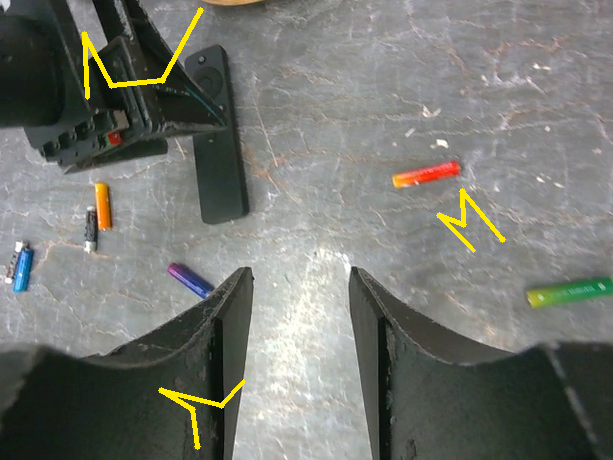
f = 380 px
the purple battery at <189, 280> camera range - 30.4 cm
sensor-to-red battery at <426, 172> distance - 24.6 cm
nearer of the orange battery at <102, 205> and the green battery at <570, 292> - The green battery
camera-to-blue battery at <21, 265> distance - 36.8 cm
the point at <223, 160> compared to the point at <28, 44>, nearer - The point at <28, 44>
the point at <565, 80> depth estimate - 23.3 cm
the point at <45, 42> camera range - 18.8 cm
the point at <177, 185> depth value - 32.5 cm
